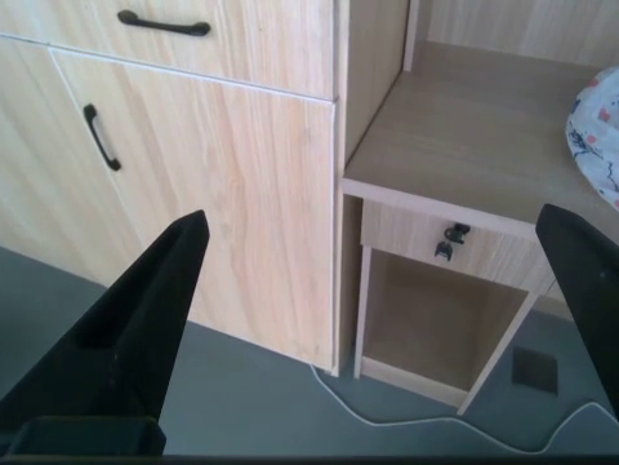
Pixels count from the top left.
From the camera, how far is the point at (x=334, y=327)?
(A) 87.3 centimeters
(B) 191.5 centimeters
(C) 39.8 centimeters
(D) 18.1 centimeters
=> A
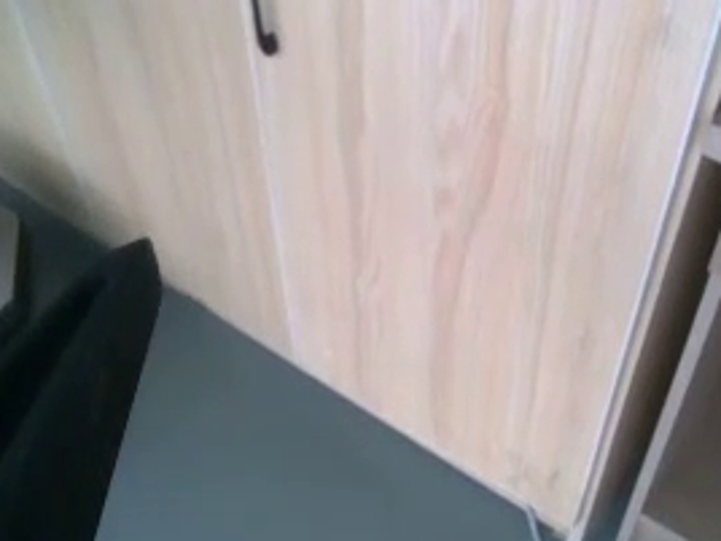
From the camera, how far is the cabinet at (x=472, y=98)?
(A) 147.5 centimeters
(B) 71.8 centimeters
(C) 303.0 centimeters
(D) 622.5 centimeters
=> B
